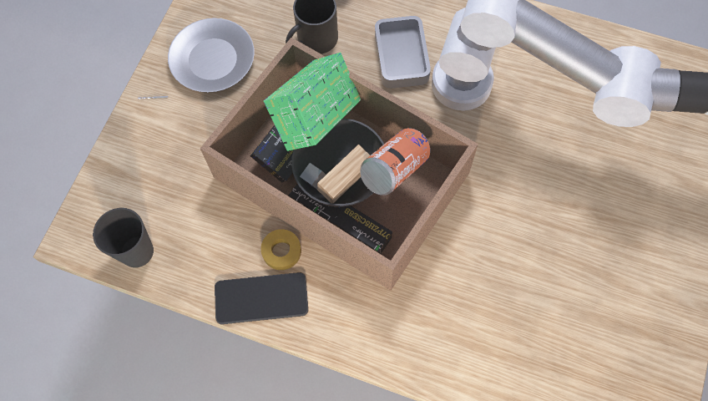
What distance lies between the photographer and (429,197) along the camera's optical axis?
1329 mm

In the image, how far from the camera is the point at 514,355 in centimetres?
122.6

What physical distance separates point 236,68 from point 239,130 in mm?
175

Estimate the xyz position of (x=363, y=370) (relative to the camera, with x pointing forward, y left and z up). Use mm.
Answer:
(1221, -16, -277)

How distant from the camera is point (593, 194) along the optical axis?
4.361 ft

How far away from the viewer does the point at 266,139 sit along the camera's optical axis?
4.310 ft

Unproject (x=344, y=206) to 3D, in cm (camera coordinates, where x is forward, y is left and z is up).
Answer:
(128.7, 1.6, -1.1)

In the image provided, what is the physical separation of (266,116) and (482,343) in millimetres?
561

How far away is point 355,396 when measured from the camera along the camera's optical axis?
1834mm

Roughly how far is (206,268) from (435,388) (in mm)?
435

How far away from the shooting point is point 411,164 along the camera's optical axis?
1.199 metres

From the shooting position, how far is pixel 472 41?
47.29 inches

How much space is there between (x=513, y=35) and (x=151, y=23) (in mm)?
1418

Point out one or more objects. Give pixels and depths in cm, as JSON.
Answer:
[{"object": "tray", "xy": [402, 52], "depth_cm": 144.3}, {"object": "box", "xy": [347, 220], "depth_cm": 127.7}]

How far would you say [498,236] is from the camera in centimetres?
130.2

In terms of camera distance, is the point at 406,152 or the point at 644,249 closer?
the point at 406,152

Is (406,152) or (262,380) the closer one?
(406,152)

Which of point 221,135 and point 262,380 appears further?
point 262,380
